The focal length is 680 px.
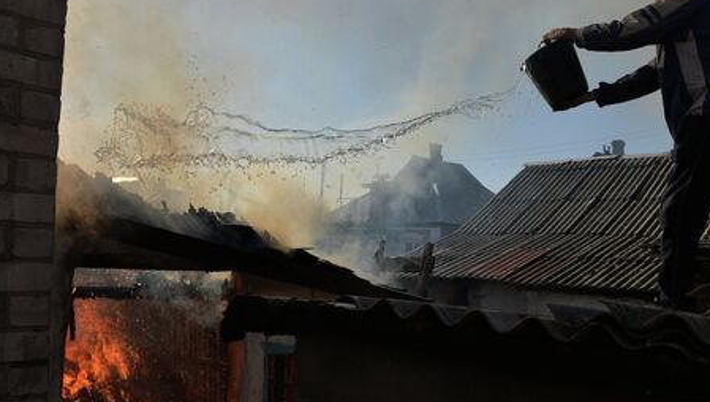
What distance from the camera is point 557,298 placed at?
706 inches

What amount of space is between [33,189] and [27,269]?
50 centimetres

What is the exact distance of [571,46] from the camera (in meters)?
4.43

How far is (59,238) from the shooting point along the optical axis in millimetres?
4882

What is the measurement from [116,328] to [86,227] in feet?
24.8

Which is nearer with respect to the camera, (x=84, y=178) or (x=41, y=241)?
(x=41, y=241)

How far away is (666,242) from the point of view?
4.11 m

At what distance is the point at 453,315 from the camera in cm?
355

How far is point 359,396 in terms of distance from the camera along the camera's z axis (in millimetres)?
4376

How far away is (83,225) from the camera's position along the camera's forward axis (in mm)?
5077

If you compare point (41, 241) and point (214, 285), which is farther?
point (214, 285)

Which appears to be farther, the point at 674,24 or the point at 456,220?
the point at 456,220

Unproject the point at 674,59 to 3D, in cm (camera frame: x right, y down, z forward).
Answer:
(195, -86, 409)

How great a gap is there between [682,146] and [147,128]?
930 centimetres

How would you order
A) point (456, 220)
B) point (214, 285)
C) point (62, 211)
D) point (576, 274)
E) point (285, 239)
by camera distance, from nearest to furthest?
point (62, 211) < point (285, 239) < point (214, 285) < point (576, 274) < point (456, 220)

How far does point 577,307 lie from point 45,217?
3267mm

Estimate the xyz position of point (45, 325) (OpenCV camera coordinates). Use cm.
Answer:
(-193, 77, 436)

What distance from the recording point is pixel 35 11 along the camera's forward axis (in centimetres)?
442

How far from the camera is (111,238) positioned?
530cm

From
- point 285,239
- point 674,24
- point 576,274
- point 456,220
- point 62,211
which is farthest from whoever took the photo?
point 456,220

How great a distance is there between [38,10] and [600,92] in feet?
12.2

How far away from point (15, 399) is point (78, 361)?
8208 mm

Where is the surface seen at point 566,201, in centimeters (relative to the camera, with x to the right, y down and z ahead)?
(777, 3, 2477)
